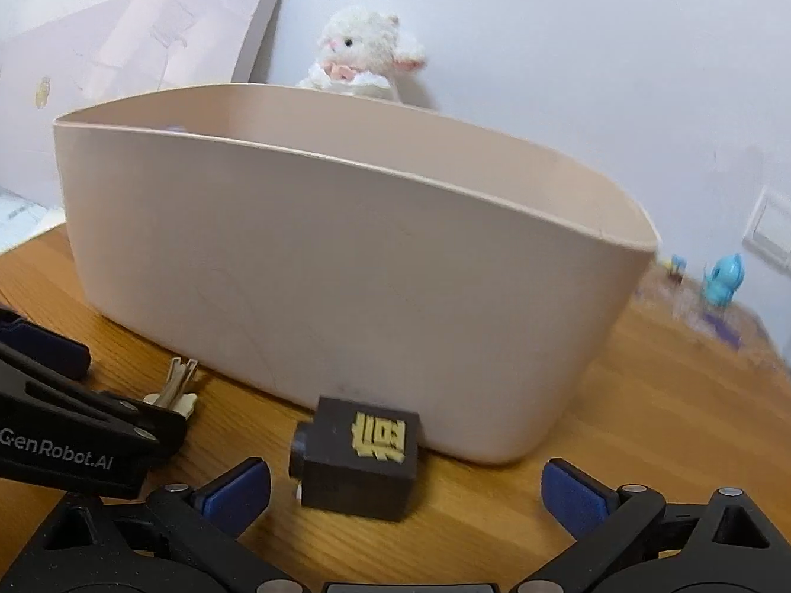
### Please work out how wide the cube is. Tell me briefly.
The width across the cube works out to 4cm.

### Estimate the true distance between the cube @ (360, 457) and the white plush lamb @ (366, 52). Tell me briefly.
Straight-line distance, the cube to the white plush lamb: 51cm.

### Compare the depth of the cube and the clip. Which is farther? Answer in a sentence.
For the cube versus the clip, the deeper object is the clip.

